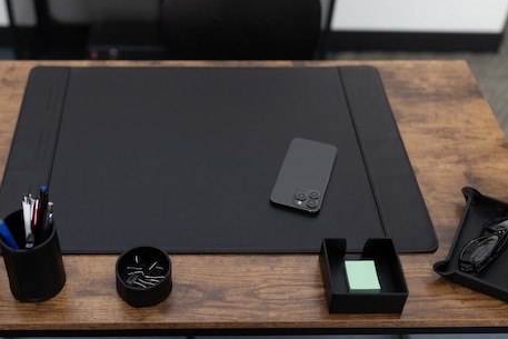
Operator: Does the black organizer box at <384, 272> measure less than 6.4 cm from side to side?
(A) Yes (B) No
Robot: B
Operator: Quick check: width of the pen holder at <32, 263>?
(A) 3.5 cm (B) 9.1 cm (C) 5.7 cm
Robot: B
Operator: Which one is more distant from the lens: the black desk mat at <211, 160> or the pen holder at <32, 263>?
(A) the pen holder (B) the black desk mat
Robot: B
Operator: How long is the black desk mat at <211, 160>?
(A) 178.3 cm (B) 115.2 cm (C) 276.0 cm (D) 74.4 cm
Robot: D
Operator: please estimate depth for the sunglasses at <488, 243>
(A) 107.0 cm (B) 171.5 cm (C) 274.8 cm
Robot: B
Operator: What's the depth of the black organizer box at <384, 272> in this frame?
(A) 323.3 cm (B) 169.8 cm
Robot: B
